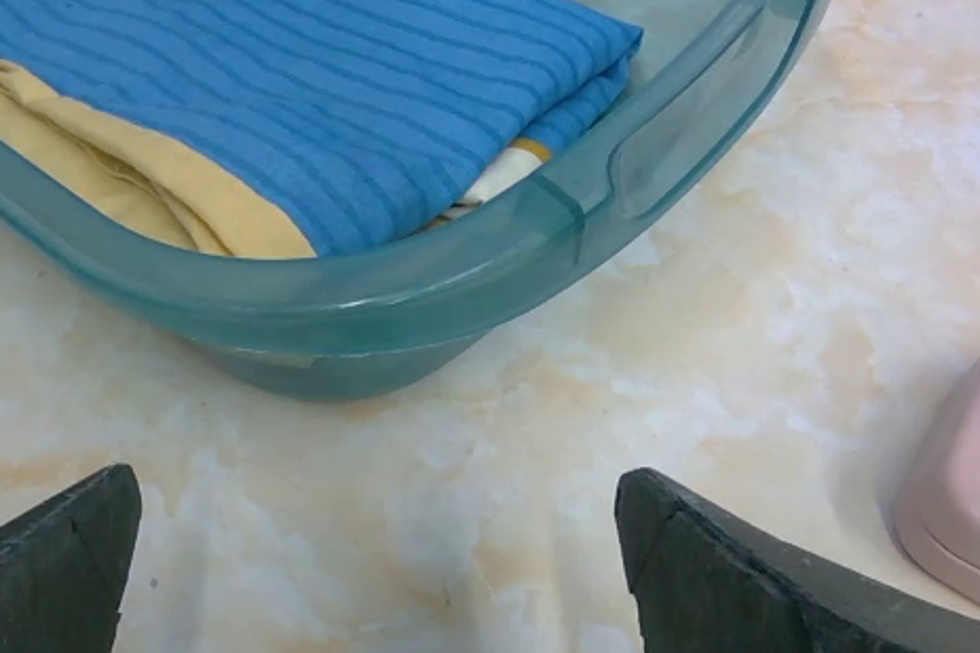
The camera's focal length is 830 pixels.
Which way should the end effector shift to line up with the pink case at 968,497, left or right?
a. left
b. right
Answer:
b
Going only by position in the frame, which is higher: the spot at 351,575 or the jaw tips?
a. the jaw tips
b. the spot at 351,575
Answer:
a
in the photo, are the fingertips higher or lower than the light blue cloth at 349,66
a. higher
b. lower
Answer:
b
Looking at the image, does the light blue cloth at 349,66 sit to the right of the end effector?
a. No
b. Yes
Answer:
a
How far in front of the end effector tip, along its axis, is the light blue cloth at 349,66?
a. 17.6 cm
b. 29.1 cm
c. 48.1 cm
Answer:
a
